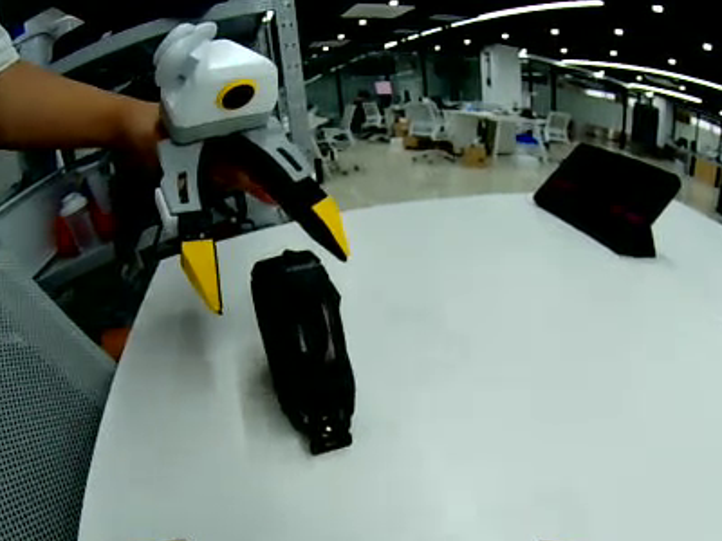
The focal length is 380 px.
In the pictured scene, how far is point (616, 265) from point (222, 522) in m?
0.455

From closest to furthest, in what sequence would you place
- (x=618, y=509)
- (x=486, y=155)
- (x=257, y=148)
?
(x=618, y=509) → (x=257, y=148) → (x=486, y=155)

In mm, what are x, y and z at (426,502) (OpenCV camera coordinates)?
(32, 110, 157)

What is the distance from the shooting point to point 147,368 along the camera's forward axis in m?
0.288

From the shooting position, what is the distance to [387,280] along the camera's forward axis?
14.93 inches

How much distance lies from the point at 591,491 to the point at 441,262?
0.291 meters

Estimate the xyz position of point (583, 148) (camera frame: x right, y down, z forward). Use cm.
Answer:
(36.7, -22.6, 54.8)

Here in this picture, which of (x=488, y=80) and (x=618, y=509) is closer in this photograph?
(x=618, y=509)

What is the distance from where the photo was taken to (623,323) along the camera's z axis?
27.6 cm

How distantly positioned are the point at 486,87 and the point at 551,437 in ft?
20.592

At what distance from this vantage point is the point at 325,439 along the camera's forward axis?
19.6cm

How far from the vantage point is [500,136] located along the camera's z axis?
4207mm

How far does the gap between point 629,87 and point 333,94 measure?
15.521 feet

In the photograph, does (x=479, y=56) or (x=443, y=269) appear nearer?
(x=443, y=269)

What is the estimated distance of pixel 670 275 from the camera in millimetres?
358

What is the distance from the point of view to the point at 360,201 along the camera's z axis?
3.019 meters

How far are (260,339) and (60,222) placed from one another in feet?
3.840

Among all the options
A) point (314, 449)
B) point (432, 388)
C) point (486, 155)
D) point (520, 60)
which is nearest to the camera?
point (314, 449)

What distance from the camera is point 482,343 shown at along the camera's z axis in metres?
0.272

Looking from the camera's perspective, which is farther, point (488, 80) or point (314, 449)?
point (488, 80)

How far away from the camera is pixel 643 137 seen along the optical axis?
4443mm

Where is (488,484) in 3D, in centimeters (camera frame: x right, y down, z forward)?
(6.5, 10.4, 16.2)
